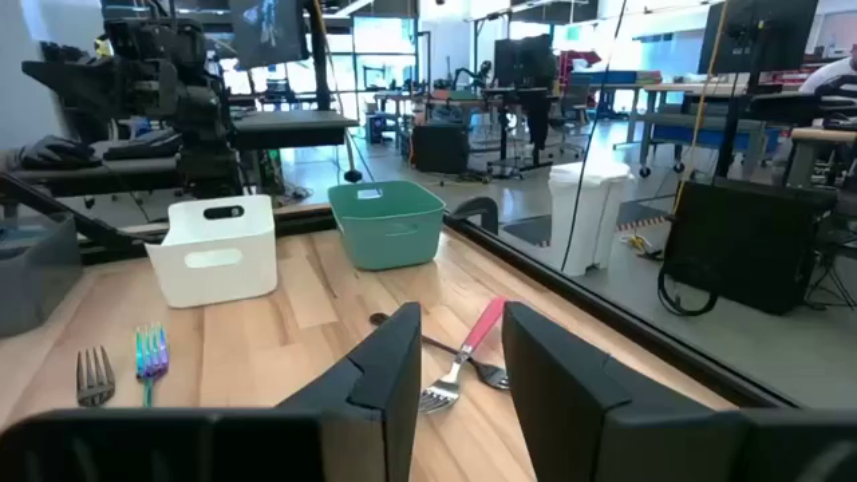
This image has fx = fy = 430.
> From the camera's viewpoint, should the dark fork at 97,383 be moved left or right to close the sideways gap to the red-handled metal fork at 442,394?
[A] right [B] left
[A]
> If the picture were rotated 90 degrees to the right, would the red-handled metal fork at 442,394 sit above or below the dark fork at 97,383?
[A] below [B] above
[A]
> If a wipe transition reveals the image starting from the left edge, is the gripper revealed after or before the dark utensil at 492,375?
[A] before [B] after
[A]
